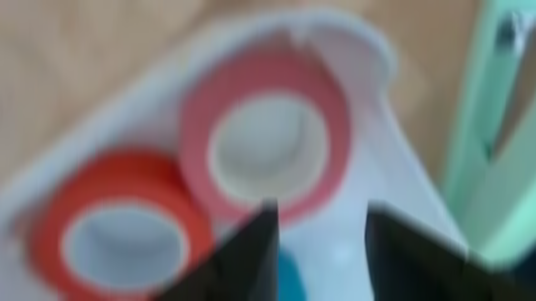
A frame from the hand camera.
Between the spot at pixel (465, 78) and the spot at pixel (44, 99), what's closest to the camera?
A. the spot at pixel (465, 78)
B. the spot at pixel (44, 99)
B.
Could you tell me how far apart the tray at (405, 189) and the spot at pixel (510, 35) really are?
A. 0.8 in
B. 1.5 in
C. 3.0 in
C.
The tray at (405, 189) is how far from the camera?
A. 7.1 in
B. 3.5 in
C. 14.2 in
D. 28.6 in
A.
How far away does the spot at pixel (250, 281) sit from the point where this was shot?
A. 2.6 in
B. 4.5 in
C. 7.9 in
A.
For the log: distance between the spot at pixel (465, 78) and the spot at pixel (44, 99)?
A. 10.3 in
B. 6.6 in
B.
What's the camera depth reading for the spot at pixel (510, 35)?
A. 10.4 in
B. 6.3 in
B.
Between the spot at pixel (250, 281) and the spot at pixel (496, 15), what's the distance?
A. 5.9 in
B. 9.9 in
A.
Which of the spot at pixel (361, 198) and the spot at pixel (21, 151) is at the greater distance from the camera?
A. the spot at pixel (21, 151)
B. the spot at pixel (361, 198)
B.
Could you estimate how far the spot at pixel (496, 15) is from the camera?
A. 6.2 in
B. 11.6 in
A.
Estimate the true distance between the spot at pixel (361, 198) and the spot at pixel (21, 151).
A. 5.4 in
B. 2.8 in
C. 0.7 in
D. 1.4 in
A.
